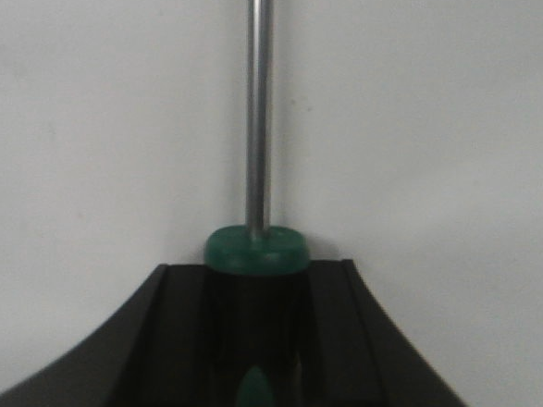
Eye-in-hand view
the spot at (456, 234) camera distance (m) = 0.130
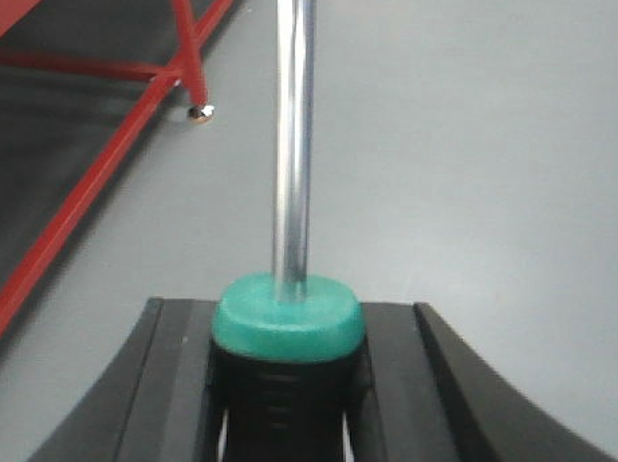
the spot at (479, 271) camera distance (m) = 1.565
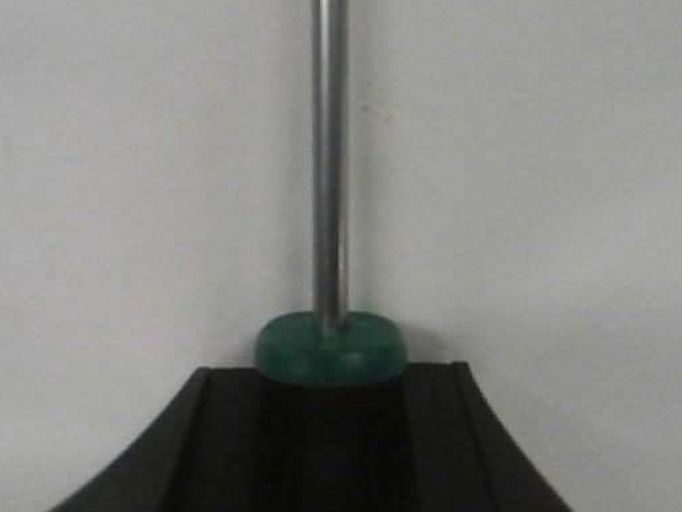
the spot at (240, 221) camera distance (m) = 0.122
